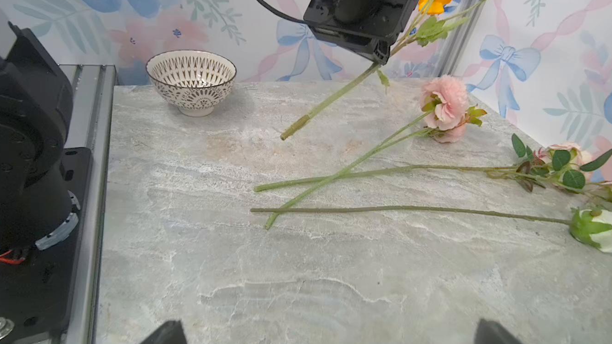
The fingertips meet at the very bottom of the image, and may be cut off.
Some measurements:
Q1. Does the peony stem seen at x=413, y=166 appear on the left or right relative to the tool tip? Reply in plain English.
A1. right

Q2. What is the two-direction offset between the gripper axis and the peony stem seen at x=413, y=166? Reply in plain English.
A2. Move the gripper 127mm right and 124mm down.

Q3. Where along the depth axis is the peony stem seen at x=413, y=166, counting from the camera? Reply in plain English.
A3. 455mm or so.

